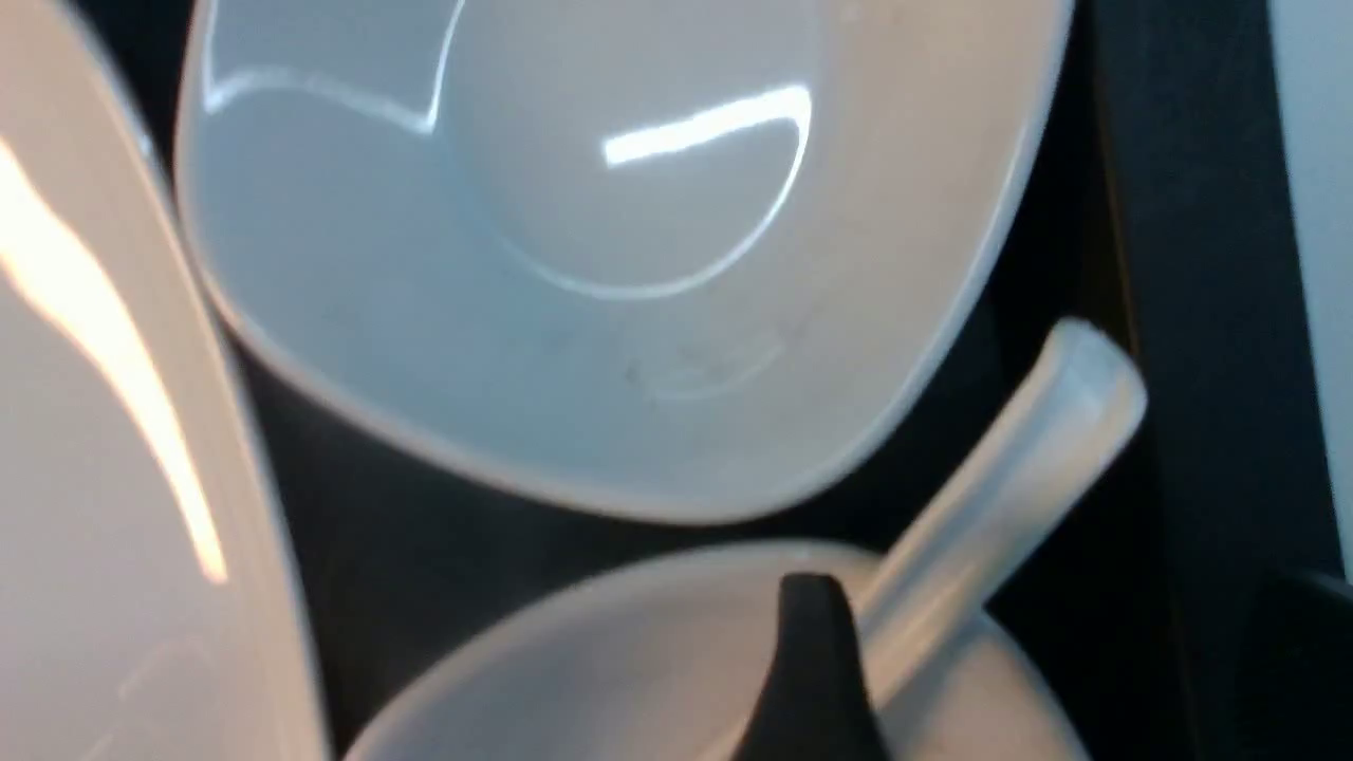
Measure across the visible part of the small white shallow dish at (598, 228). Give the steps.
Real size ≈ 12.3 cm
Opposite edges: (202, 261), (992, 261)
Size in pixels = 992 - 202 = 790 px
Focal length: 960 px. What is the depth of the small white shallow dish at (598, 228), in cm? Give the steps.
Distance from the camera = focal length * real size / size in pixels = 960 * 12.3 / 790 = 14.9 cm
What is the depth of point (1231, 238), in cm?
14.1
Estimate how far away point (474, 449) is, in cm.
15.3
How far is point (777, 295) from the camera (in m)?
0.163
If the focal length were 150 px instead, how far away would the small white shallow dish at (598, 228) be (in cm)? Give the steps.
Distance from the camera = focal length * real size / size in pixels = 150 * 12.3 / 790 = 2.3 cm
